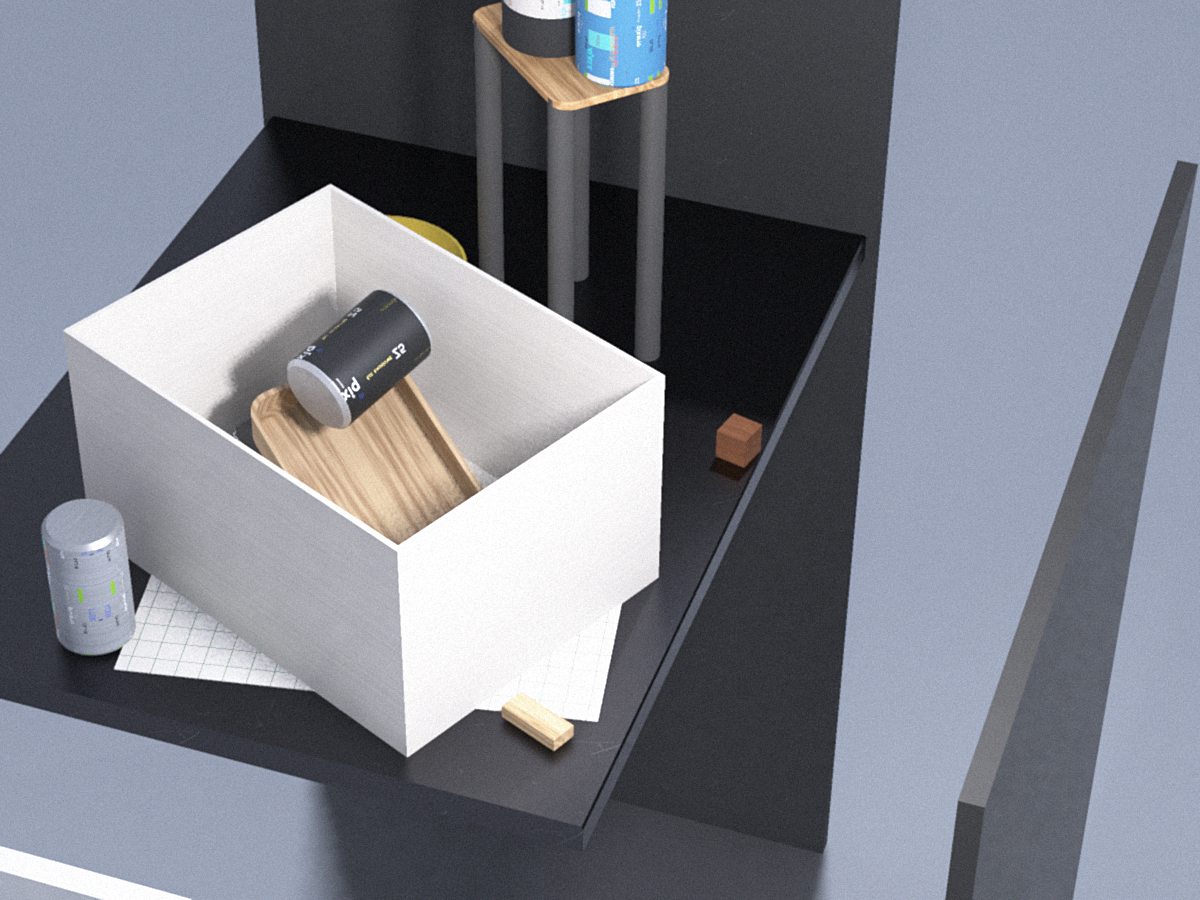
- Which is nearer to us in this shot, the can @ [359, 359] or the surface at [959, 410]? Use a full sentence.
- Looking at the can @ [359, 359] and the surface at [959, 410], what sits nearer the lens is the can @ [359, 359].
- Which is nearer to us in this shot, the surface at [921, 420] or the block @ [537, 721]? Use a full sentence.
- Looking at the surface at [921, 420] and the block @ [537, 721], what sits nearer the lens is the block @ [537, 721].
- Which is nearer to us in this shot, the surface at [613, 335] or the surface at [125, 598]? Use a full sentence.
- Looking at the surface at [613, 335] and the surface at [125, 598], what sits nearer the lens is the surface at [125, 598].
